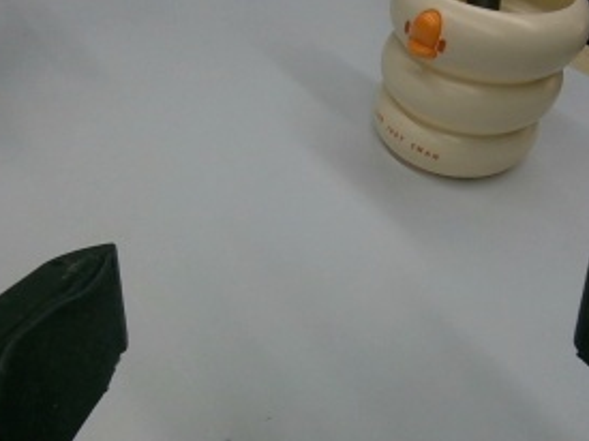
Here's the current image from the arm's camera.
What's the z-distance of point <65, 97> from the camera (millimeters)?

325

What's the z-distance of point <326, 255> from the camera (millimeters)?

240

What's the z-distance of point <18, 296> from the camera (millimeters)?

68

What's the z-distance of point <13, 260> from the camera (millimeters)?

233

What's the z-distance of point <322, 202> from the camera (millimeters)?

265

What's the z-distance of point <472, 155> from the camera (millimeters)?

259

